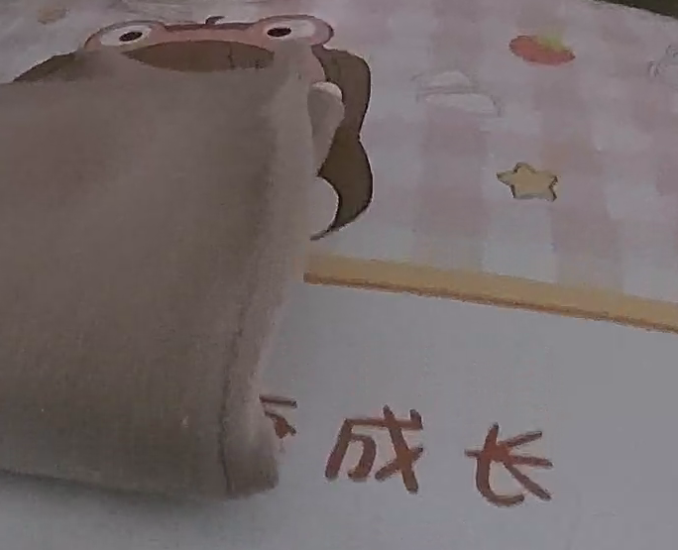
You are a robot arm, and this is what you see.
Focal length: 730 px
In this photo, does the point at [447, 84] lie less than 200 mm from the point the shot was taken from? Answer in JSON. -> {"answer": false}
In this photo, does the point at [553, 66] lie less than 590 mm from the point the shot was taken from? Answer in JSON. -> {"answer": true}
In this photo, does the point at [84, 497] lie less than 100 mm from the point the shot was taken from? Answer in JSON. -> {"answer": false}
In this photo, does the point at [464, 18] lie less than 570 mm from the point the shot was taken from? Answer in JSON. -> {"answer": true}
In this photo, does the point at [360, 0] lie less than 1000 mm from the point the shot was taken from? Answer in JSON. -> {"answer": true}
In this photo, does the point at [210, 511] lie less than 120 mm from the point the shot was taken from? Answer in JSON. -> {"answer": false}
